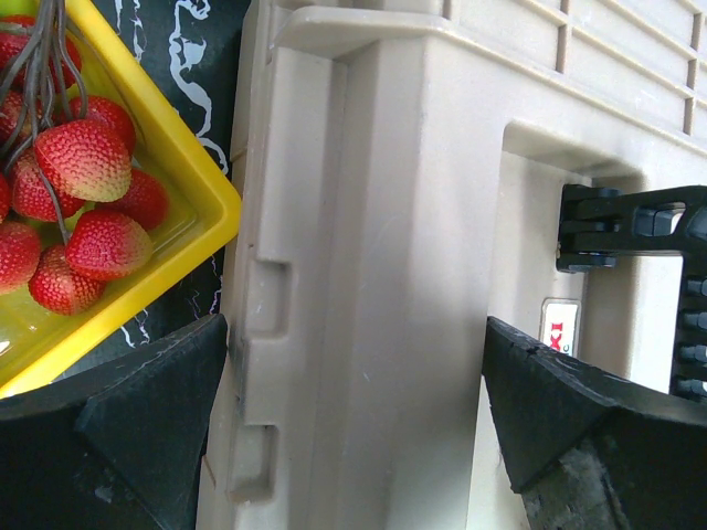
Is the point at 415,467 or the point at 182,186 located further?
the point at 182,186

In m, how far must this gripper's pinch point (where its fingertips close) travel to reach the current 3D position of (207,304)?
0.18

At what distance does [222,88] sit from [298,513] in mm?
268

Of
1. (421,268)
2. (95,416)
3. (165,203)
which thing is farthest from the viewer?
(165,203)

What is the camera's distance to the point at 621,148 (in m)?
0.16

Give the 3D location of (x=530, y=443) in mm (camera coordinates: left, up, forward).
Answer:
(-42, -42, 102)

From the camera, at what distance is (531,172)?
165mm

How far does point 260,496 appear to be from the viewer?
0.13 metres

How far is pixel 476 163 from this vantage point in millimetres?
122

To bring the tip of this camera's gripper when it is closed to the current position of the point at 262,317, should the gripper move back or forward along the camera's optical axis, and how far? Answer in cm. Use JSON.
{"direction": "back", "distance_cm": 2.0}

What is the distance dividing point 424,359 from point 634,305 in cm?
10.6

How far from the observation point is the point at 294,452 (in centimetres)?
13.0

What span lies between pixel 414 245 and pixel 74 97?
21.0 cm

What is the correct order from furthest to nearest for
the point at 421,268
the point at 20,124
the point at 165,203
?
1. the point at 165,203
2. the point at 20,124
3. the point at 421,268

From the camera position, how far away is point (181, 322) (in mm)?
289

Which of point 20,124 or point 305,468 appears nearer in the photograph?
point 305,468

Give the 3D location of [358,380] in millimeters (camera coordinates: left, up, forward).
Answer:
(-1, -30, 116)

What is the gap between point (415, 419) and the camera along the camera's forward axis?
0.381 ft

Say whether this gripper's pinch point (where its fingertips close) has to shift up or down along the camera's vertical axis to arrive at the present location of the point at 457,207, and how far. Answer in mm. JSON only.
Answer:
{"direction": "up", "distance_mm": 36}

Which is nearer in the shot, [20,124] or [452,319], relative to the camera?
[452,319]

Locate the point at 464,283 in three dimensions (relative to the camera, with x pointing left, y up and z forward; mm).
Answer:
(-31, -4, 121)

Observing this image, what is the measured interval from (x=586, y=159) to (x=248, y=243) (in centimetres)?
12.8

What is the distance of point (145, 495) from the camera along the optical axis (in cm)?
9.5

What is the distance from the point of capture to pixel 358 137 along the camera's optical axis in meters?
0.12

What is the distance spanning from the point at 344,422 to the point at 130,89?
7.67 inches

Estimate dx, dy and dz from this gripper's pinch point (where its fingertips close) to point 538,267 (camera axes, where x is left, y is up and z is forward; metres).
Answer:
(-0.074, 0.020, 0.019)
